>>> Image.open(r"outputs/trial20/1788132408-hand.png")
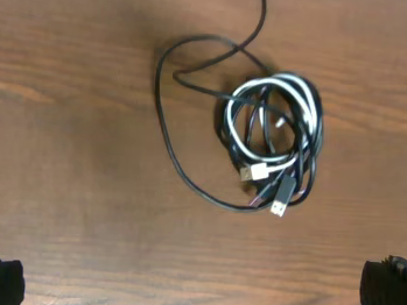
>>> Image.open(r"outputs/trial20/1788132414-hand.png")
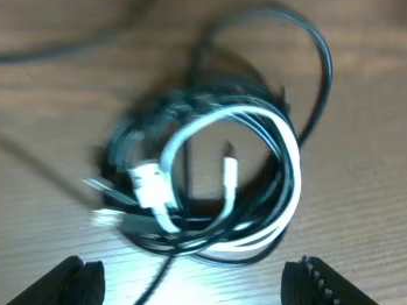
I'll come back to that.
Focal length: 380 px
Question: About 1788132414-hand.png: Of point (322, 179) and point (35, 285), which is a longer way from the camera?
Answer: Point (322, 179)

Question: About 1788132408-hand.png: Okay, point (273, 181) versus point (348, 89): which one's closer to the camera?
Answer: Point (273, 181)

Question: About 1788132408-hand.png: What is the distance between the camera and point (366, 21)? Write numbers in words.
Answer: Four hundred seventy-seven millimetres

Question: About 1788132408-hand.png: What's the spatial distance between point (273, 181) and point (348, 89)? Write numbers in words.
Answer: One hundred seventy-three millimetres

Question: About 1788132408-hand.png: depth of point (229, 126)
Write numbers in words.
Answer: Three hundred eighty-one millimetres

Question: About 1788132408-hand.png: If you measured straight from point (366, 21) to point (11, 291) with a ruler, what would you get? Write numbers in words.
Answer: Five hundred two millimetres

